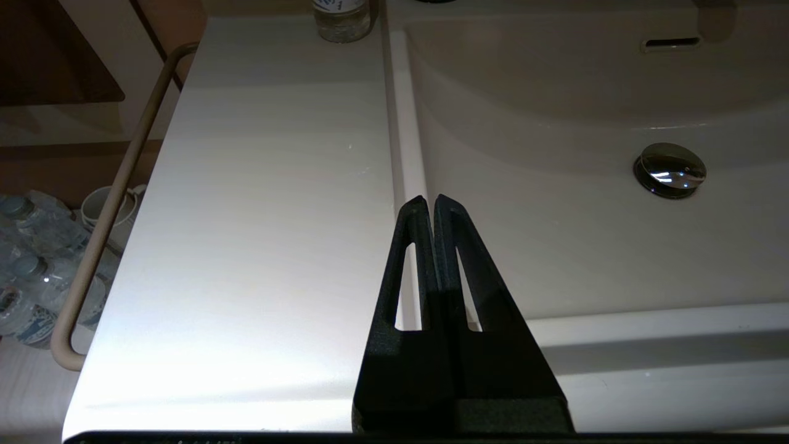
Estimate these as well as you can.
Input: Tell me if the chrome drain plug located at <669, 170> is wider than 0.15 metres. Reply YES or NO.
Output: NO
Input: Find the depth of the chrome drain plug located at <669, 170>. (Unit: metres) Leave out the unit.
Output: 0.439
